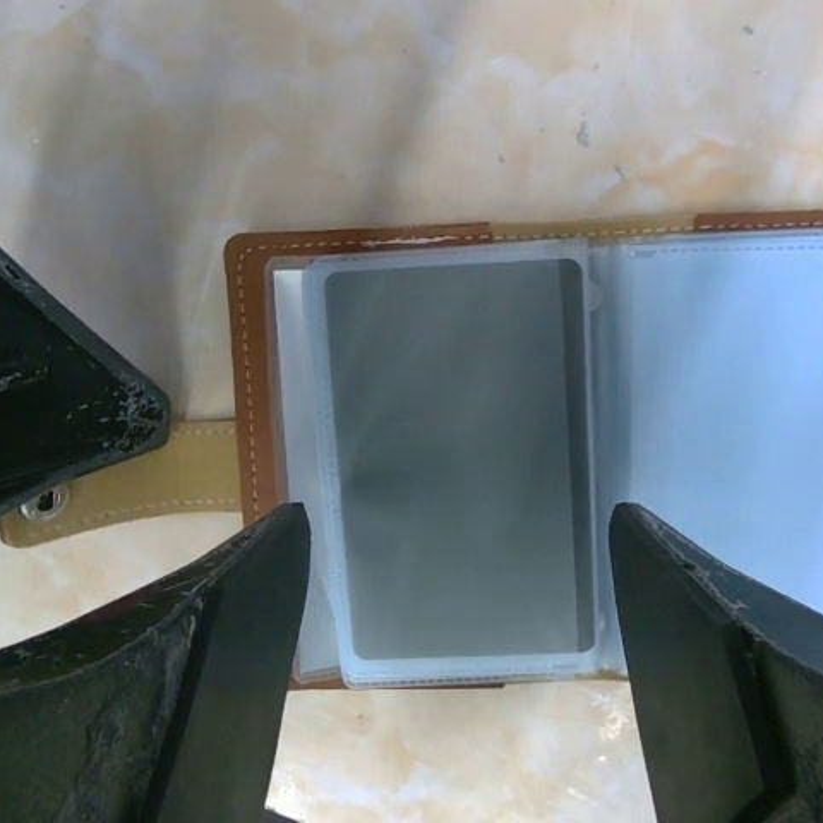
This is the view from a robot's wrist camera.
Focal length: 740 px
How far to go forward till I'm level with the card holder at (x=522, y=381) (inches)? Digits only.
1.0
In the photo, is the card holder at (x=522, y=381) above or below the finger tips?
above
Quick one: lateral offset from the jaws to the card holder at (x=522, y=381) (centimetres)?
1.3 to the right
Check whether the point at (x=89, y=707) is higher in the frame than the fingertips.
no
